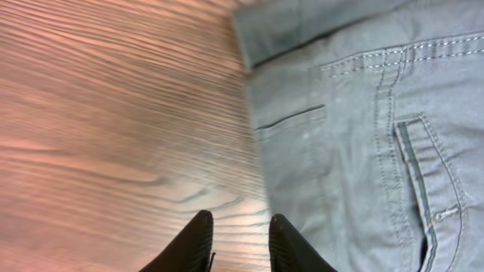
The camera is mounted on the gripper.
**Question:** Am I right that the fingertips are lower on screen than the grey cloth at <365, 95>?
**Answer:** Yes

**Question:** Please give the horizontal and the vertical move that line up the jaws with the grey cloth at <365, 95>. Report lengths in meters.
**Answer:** Right by 0.091 metres; up by 0.020 metres

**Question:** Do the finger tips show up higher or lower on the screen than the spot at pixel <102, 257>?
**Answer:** Higher

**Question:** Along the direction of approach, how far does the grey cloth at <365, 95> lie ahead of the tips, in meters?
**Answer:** 0.104 metres

